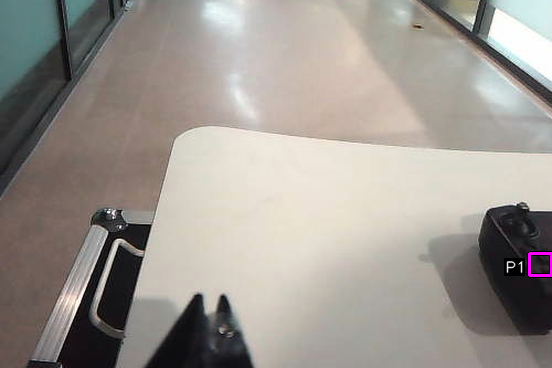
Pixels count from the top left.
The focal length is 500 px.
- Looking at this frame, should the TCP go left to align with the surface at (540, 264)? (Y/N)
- N.
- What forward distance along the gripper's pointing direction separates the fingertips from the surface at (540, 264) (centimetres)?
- 22.3 centimetres.
